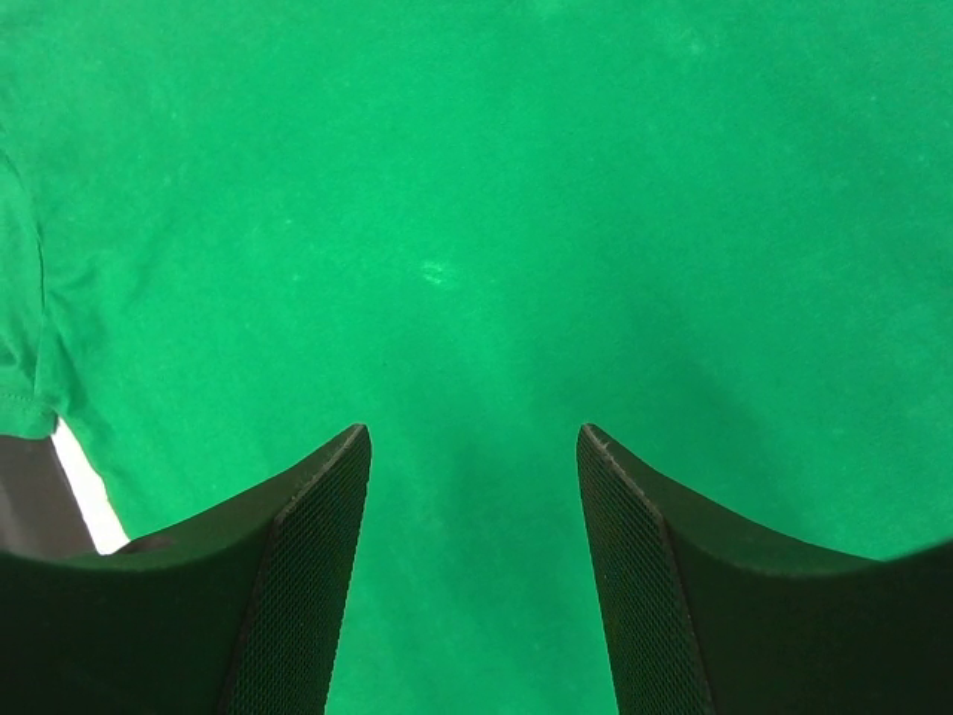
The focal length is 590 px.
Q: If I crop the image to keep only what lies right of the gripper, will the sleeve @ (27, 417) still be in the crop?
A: no
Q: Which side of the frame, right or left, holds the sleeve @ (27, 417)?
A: left
